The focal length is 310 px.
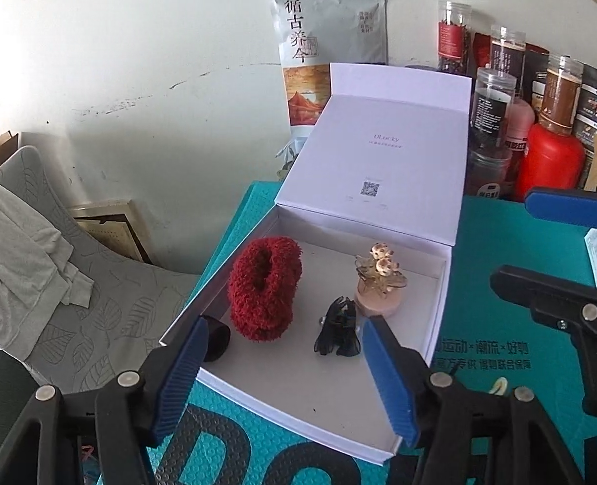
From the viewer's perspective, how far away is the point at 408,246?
333 millimetres

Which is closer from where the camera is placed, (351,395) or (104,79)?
(351,395)

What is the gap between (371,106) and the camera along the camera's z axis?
1.408ft

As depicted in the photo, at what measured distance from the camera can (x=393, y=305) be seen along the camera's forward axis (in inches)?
11.88

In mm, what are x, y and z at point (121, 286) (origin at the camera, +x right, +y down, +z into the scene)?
(-479, 122, 726)

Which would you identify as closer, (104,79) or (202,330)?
(202,330)

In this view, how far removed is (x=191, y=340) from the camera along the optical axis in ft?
0.320

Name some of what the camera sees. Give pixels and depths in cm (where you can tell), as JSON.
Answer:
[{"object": "mat", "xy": [489, 338], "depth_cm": 27.7}, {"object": "box", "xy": [434, 308]}, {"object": "small clip", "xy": [339, 329], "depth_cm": 28.4}, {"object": "fuzzy ring", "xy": [264, 294]}, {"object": "little jar", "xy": [377, 300], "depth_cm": 30.6}]

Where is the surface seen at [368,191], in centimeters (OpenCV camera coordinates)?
(8.5, -6.1, 35.8)

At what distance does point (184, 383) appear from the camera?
0.277 feet

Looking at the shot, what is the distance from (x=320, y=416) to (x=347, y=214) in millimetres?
221

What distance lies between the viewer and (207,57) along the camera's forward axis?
489 mm

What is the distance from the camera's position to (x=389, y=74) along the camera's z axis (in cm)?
40.1

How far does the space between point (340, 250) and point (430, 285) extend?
122mm

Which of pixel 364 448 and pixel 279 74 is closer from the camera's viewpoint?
pixel 364 448

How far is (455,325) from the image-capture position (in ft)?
0.973

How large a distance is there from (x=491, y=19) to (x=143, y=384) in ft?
2.128

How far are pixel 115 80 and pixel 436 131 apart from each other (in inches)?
25.49
